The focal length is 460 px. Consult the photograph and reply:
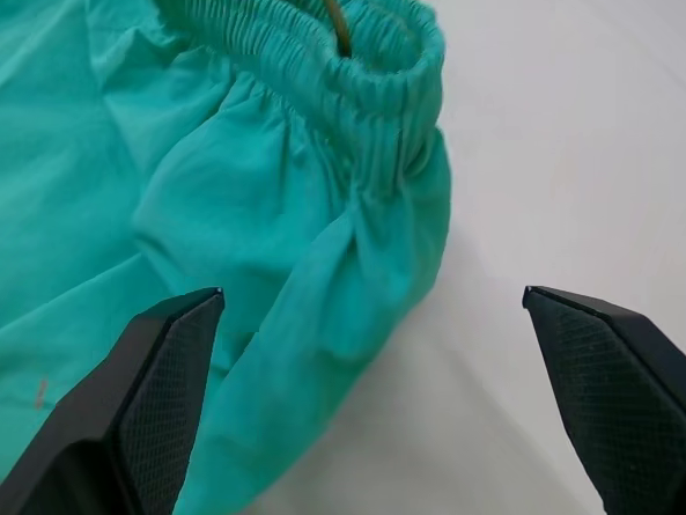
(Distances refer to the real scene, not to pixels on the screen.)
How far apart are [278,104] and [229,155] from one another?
0.86 inches

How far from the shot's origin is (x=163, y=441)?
0.069 metres

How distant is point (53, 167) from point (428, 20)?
138mm

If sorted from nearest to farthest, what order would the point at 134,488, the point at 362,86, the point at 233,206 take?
the point at 134,488
the point at 362,86
the point at 233,206

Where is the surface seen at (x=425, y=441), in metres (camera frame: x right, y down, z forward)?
(0.030, 0.068, 0.169)

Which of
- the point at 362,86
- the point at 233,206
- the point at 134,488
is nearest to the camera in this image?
the point at 134,488

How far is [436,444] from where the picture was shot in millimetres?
169

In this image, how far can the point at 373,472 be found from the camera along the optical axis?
161 millimetres

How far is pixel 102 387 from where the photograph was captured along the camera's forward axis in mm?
63

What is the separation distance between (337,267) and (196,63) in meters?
0.096

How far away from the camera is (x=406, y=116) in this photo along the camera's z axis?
9.6cm

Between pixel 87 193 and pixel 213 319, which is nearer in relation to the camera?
pixel 213 319

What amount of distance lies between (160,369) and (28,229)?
128 millimetres

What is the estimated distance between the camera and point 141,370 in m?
0.065

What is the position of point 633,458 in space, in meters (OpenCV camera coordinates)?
(0.044, 0.031, 0.070)

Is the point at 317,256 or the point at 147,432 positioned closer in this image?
the point at 147,432

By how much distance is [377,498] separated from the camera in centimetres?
15.8

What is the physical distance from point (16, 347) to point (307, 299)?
0.342ft

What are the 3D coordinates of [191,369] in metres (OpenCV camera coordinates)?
(-0.028, 0.021, 0.082)

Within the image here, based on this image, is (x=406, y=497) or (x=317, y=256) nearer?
(x=317, y=256)

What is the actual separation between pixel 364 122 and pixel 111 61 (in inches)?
4.36

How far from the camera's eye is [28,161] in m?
0.163

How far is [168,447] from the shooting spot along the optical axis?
71 millimetres
